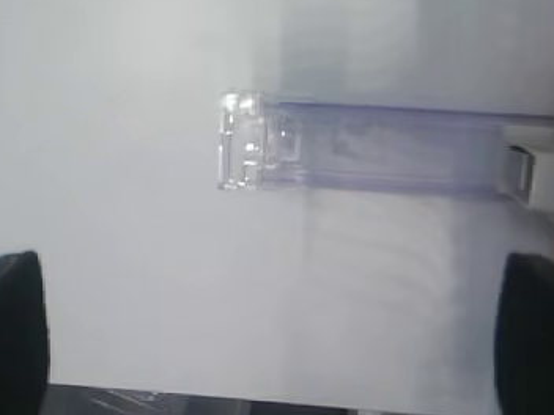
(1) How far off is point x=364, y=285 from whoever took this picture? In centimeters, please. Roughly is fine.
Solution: That's 32 cm.
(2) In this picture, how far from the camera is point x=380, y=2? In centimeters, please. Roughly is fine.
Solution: It's 28 cm away.
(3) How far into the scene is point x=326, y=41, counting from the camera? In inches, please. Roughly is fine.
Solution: Close to 11 in.
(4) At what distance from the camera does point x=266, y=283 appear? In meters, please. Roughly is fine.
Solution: Somewhere near 0.32 m.
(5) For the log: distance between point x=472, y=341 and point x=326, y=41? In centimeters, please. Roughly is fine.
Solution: approx 14 cm
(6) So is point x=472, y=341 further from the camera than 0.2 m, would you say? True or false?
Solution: true
